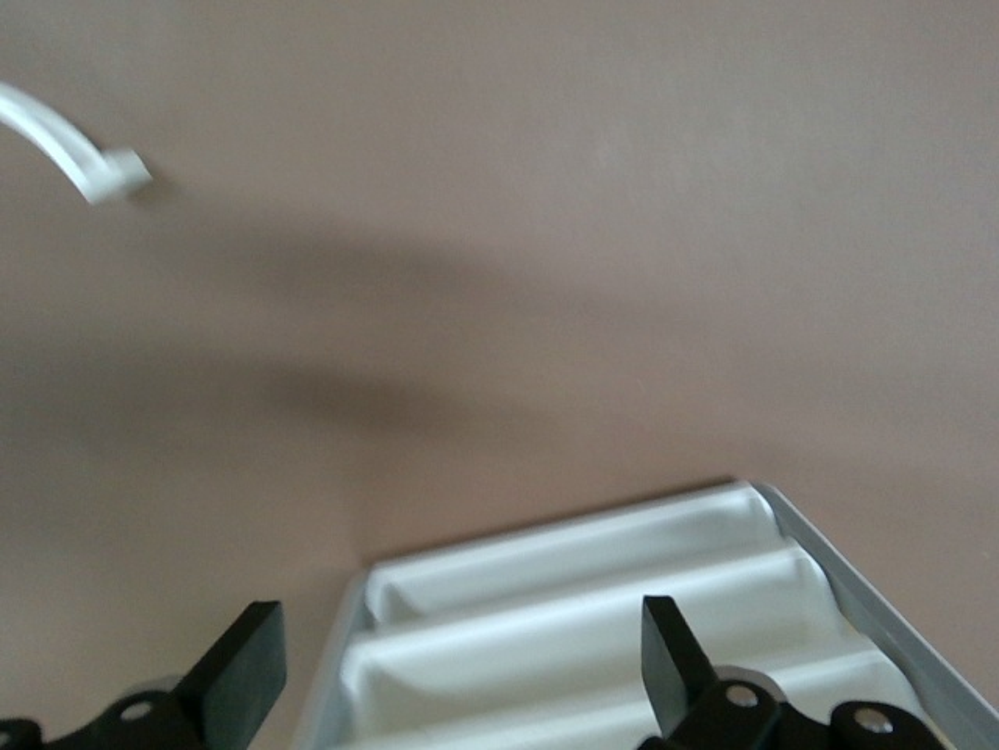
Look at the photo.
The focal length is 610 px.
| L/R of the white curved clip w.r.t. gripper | left |
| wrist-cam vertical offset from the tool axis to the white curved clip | up: 154 millimeters |
